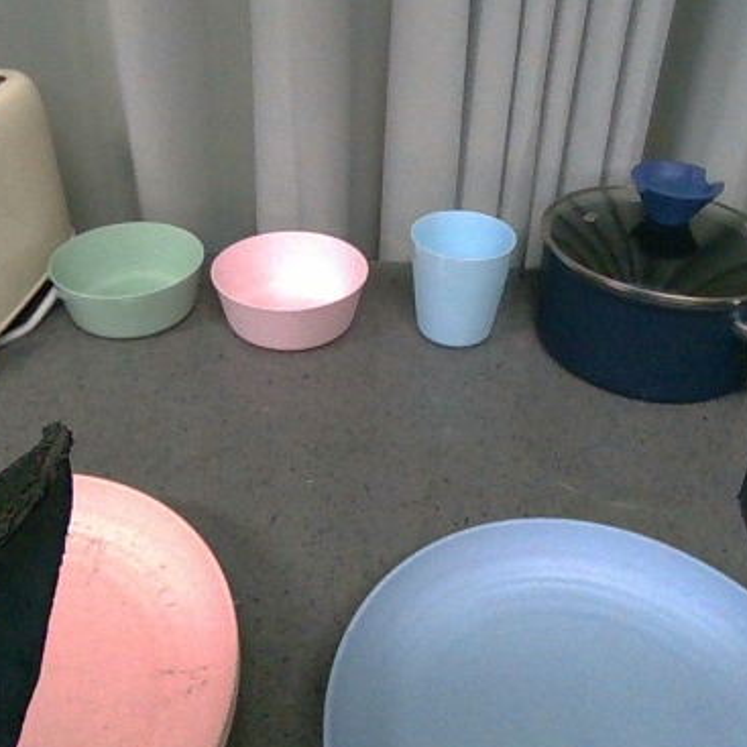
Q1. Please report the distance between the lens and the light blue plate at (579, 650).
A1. about 38.0 centimeters

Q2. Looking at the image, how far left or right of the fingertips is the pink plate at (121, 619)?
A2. left 11.1 centimeters

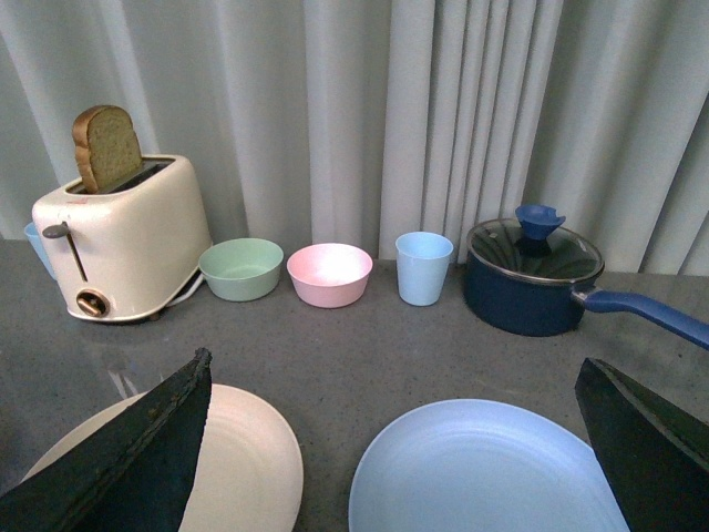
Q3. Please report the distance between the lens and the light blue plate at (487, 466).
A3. about 38.5 centimeters

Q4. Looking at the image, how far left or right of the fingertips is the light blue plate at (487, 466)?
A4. right 10.8 centimeters

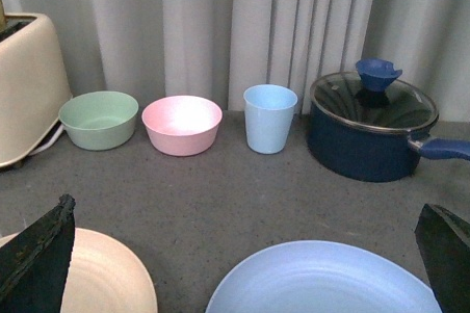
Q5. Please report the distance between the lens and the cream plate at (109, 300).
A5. about 38.4 centimeters

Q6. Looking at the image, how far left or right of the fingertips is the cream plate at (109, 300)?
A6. left 10.0 centimeters

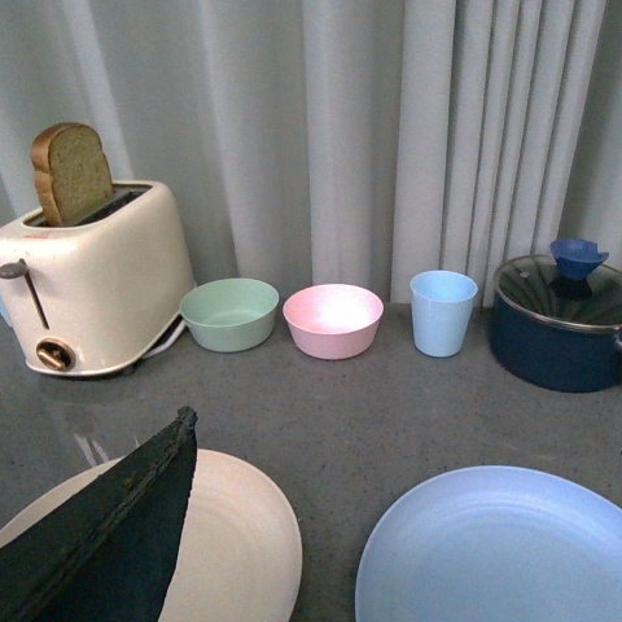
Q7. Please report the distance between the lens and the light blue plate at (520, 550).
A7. about 38.2 centimeters

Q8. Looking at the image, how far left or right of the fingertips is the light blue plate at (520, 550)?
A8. right 10.7 centimeters

